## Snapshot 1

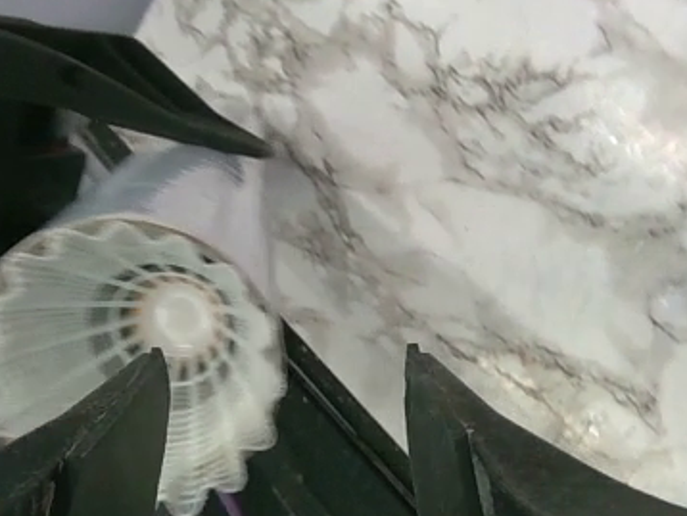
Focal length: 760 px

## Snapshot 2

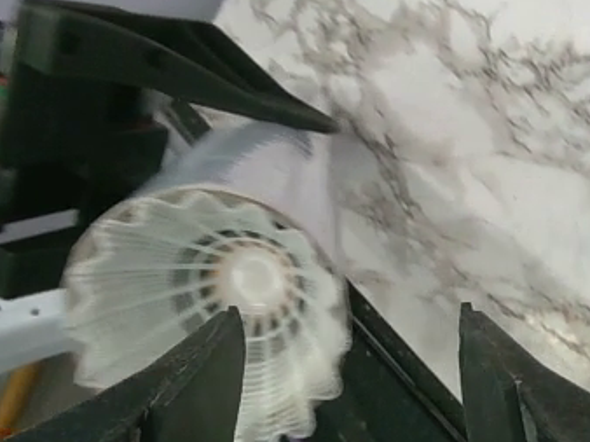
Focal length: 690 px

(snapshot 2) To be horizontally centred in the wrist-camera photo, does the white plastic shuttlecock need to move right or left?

right

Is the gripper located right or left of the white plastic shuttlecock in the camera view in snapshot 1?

right

